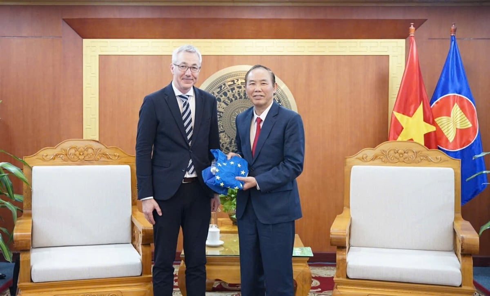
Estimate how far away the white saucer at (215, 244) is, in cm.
285.9
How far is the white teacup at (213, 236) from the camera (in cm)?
286.9
